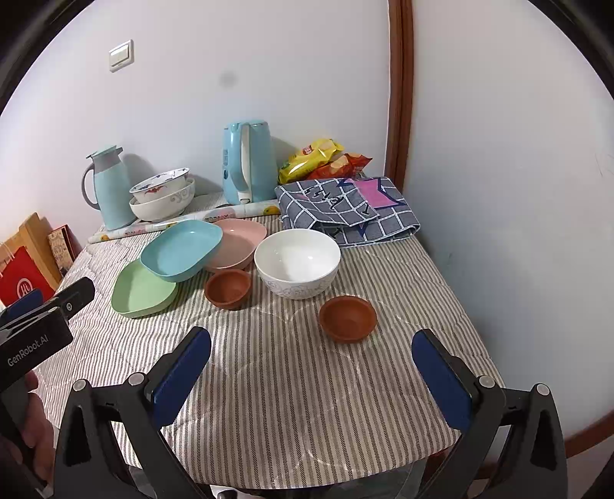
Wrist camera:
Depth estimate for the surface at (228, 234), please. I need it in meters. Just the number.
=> 0.474
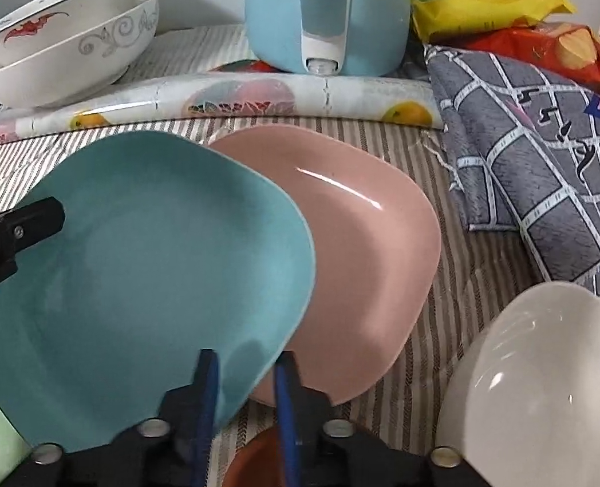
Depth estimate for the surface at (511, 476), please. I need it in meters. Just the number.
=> 0.131
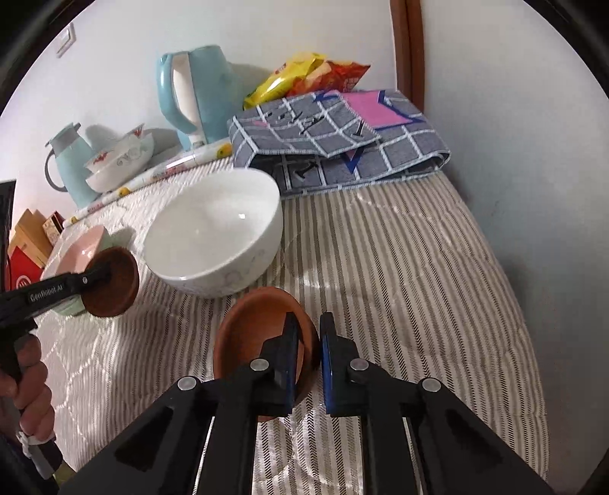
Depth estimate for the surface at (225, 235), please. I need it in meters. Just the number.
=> 0.210
